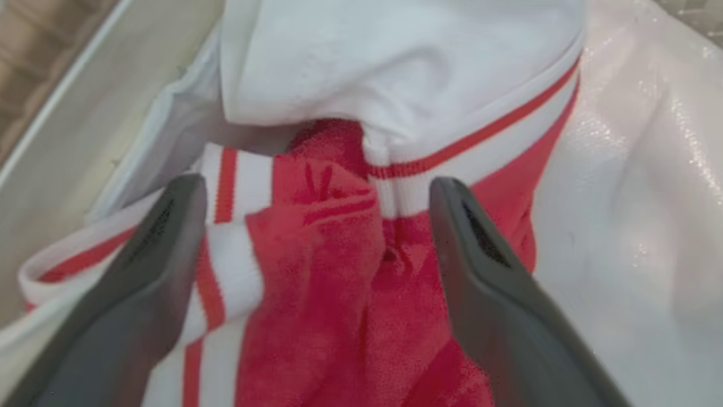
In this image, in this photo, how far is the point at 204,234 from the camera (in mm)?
96

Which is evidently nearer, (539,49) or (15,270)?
(15,270)

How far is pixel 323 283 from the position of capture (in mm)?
109

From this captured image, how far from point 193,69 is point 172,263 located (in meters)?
0.051

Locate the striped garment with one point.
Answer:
(360, 363)

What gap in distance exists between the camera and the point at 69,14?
78 mm

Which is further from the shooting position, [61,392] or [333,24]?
[333,24]

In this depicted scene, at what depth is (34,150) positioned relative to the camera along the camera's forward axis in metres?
0.084

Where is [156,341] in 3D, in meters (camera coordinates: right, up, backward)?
(-0.029, -0.020, -0.078)

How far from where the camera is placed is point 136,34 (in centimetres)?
9.3

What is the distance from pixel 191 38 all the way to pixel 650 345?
0.180 m

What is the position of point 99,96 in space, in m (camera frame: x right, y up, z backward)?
(-0.046, 0.019, -0.092)

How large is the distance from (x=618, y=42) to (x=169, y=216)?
0.550 ft

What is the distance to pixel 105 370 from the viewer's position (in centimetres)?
6.6

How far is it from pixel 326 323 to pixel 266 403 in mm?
20

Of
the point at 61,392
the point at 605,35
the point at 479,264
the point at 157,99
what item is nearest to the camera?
the point at 61,392

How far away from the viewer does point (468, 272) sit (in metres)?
0.086

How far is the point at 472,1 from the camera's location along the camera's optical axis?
118 millimetres
